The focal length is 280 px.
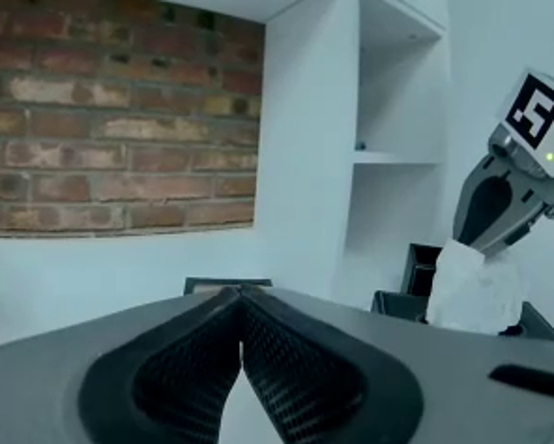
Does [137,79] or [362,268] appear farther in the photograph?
[362,268]

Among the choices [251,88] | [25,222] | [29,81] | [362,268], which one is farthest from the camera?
[362,268]

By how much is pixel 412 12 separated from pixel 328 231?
376mm

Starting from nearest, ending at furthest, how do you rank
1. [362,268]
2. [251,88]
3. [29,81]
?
[29,81]
[251,88]
[362,268]

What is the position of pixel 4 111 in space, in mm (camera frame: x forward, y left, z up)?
(317, 455, 160)

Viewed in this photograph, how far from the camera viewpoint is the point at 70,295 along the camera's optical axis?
0.382 metres

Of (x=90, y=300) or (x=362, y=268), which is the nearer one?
(x=90, y=300)

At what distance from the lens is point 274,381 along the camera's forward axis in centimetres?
9.7

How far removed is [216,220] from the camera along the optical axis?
60.7 centimetres

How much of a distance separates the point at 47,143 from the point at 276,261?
0.457 m

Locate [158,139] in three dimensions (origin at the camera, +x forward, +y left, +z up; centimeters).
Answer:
(48.5, 22.3, 15.0)

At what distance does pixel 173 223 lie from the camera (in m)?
0.554

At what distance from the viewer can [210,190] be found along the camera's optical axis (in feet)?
1.895

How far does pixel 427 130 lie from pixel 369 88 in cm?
17.1

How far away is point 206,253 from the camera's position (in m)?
0.522

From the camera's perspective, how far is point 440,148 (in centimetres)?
50.4

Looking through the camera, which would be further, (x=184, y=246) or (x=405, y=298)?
(x=184, y=246)

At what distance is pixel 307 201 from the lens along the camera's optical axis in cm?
43.0

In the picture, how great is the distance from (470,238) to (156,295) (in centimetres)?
44.3

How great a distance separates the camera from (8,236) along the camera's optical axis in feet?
1.260

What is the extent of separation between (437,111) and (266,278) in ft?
1.475

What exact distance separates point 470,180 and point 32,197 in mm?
653

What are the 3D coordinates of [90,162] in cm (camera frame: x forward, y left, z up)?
(42.9, 33.0, 9.4)
